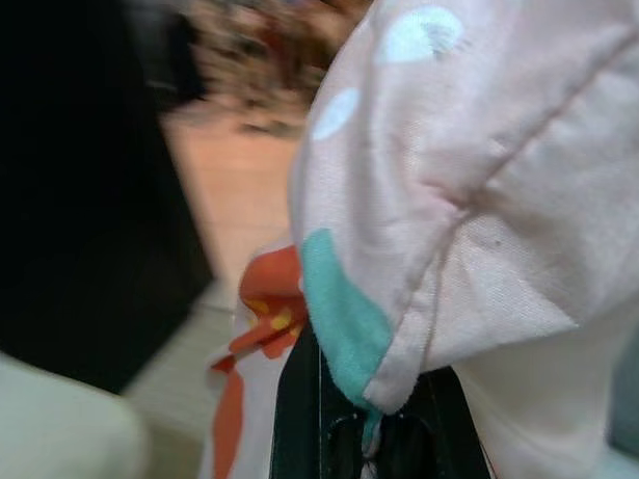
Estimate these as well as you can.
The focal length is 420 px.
The spot at column 544, row 319 sits 66 millimeters from the camera.
In camera coordinates, the spot at column 569, row 176 has a depth of 63 millimeters.
The camera sees the spot at column 445, row 233 at a depth of 64 millimeters.
